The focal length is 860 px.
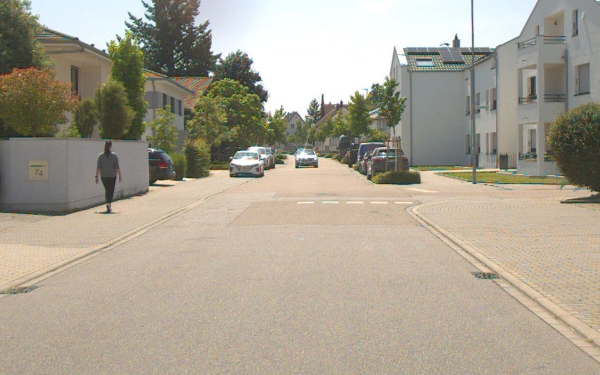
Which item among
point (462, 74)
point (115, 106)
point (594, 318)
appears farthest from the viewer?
point (462, 74)

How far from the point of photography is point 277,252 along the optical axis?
1307 centimetres

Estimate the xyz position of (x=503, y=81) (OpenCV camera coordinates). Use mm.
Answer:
(13328, -6577, 55321)

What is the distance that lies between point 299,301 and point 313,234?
22.0 ft

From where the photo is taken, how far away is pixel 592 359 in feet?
20.8

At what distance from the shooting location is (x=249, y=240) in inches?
587

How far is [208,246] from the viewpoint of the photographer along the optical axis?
14.2 metres

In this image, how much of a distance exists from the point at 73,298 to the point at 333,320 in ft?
10.4

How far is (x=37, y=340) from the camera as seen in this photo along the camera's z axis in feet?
24.5

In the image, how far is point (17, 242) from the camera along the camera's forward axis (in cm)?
1541

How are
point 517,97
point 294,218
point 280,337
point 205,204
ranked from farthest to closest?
point 517,97
point 205,204
point 294,218
point 280,337

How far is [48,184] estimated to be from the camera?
21871 millimetres

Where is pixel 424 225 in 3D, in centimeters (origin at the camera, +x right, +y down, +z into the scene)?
(256, 74, 1765)

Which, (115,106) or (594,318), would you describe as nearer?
(594,318)

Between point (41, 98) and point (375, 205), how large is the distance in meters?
10.2

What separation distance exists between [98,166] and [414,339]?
1869cm

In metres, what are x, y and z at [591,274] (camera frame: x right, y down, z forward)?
(3.56, 1.01, 10.34)

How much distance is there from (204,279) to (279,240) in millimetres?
4050

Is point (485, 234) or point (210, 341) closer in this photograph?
point (210, 341)

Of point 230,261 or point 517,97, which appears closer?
point 230,261

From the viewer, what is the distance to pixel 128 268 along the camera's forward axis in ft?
39.4

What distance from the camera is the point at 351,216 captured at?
19521 mm

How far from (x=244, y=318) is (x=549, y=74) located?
41.3 m
